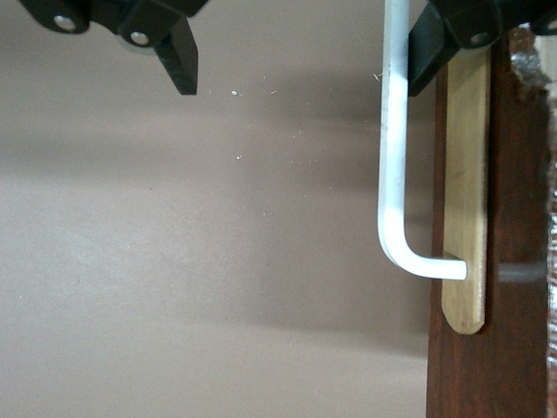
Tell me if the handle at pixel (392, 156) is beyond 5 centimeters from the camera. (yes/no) Yes.
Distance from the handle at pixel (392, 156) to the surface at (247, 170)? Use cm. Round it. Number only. 17
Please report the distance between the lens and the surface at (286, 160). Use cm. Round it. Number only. 28
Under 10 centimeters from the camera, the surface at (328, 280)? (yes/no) No.
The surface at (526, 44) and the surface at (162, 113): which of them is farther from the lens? surface at (162, 113)
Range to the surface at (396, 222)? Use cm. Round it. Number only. 13
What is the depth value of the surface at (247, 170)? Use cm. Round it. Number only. 28
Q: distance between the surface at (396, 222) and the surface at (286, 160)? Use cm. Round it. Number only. 16
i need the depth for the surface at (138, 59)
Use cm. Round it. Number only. 28
